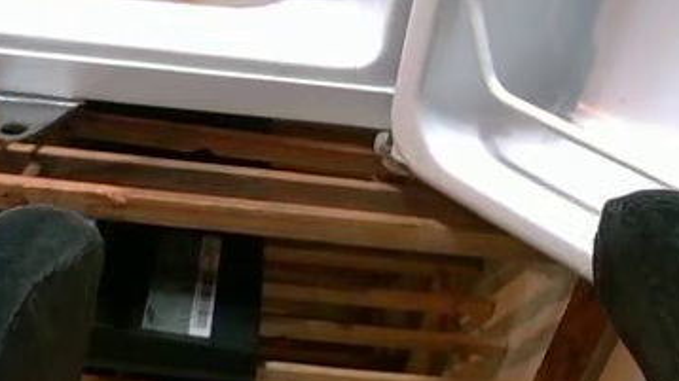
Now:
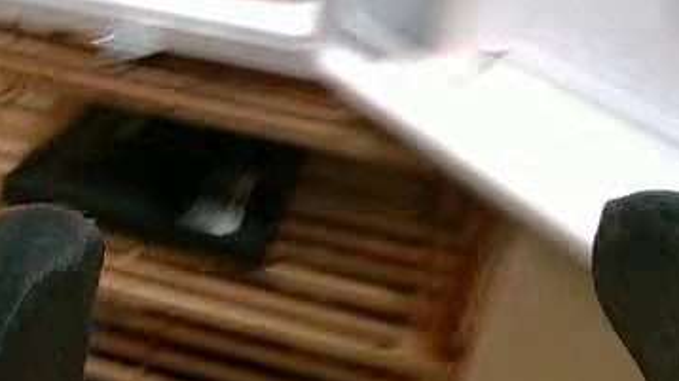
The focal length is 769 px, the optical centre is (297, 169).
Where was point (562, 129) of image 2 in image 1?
out of view
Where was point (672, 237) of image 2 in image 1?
on the gripper
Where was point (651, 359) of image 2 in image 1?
on the gripper
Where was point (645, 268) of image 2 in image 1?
on the gripper
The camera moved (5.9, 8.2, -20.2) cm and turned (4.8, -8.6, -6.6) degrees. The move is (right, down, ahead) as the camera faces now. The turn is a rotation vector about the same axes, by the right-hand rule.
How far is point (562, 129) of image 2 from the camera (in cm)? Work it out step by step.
Match in image 1: out of view, so can't triangulate
Depth ≈ 33.0 cm
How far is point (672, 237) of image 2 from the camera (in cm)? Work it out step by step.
Match in image 1: it moves with the camera, so can't triangulate
Depth ≈ 8.4 cm
